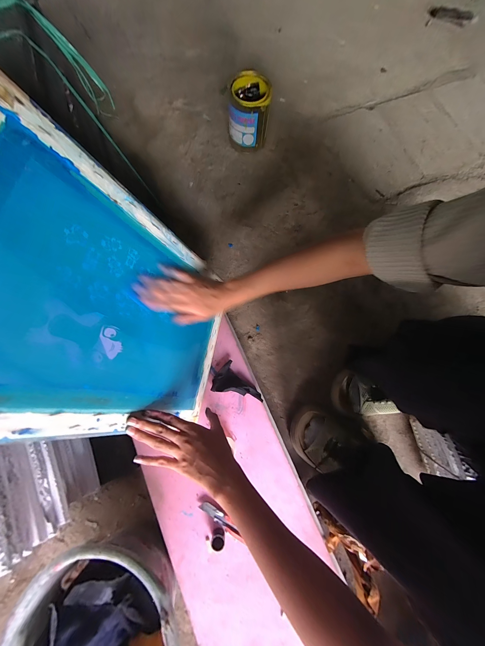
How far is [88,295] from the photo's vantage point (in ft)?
0.867

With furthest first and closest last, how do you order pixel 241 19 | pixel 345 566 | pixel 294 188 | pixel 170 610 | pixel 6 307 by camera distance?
pixel 241 19, pixel 294 188, pixel 345 566, pixel 170 610, pixel 6 307

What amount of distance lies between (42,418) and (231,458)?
232 millimetres

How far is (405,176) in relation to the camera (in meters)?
0.678

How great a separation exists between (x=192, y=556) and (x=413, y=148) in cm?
121.8

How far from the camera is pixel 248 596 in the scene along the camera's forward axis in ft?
1.340

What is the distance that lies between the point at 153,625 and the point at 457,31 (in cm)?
198.5

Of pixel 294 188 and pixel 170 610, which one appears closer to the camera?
pixel 170 610

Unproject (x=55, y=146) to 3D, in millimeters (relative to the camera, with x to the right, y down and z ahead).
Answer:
(-193, -182, 230)

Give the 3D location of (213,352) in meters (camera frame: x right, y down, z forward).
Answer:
(-0.062, 0.062, 0.480)

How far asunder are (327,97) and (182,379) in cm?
98.5

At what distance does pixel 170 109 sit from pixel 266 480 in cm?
101.0

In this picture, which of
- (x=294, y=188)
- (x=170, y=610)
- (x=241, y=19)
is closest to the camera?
(x=170, y=610)

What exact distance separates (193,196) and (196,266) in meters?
0.331

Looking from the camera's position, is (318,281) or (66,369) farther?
(318,281)

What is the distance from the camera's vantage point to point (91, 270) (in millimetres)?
266

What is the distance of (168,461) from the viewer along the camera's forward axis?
1.060ft

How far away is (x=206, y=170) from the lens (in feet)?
2.146

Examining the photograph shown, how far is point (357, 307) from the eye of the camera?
1.767 feet

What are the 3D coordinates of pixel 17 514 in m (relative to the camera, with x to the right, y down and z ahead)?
(-0.297, 0.252, 0.295)

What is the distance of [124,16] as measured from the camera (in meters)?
0.778

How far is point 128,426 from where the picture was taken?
1.008 ft

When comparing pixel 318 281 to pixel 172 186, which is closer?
pixel 318 281
